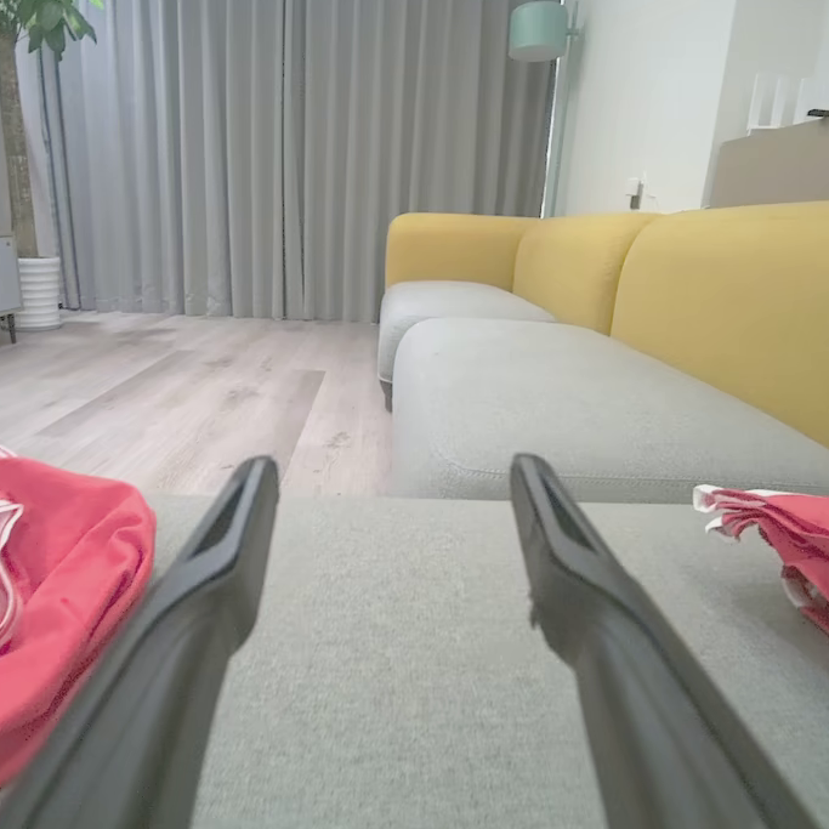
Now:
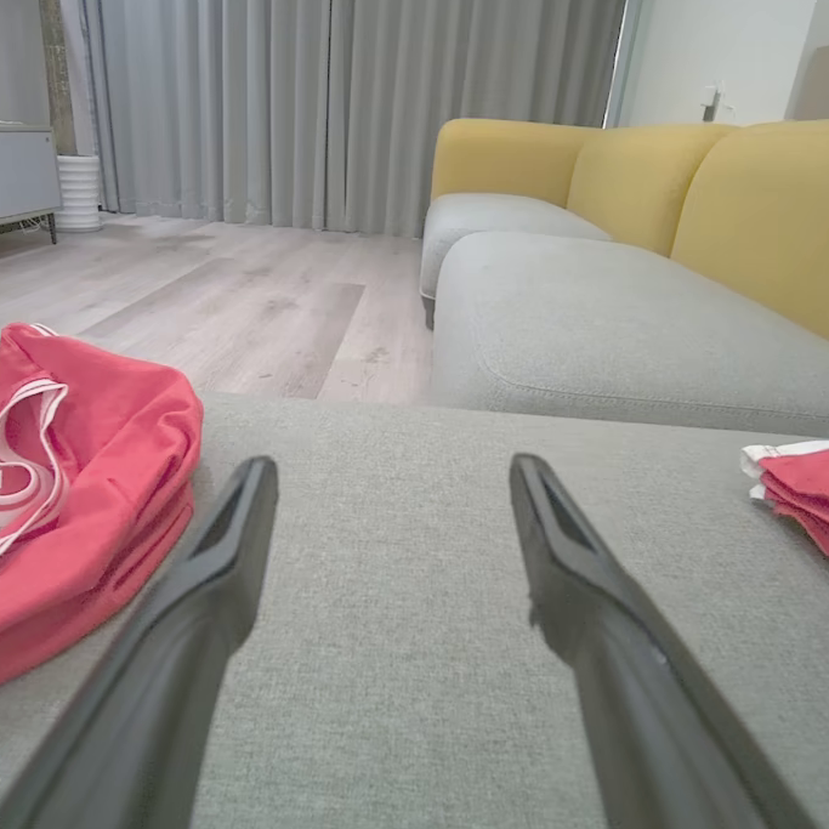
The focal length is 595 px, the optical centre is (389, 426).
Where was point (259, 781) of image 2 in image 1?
out of view
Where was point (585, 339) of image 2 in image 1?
[530, 421]
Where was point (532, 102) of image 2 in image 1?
[474, 196]
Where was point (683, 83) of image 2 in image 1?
[610, 176]
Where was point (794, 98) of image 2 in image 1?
[708, 188]
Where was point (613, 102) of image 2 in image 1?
[548, 194]
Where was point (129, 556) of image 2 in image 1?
[81, 676]
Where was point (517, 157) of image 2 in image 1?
[463, 246]
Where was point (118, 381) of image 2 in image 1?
[72, 499]
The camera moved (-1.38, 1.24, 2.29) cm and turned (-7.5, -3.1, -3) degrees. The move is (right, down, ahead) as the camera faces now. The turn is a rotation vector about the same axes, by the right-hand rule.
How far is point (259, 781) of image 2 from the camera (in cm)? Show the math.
Match in image 1: out of view, so can't triangulate
Estimated depth ≈ 19.1 cm
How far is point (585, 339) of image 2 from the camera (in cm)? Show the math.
Match in image 1: (530, 421)
Lens distortion: small
Without the rotation = (530, 421) rotated by (7.5, 3.1, 3) degrees = (568, 350)
Disparity in x = 568 − 585 = -17 px
Pixels from centre = 568 − 389 = 179 px
Depth = (focal length × move right − pixels from centre × move ahead) / disparity = (595 × (-1.38) − 179 × 2.29) / (-17) = (-821.1 − 409.91) / (-17) = -1231.01 / (-17) = 72.4 cm
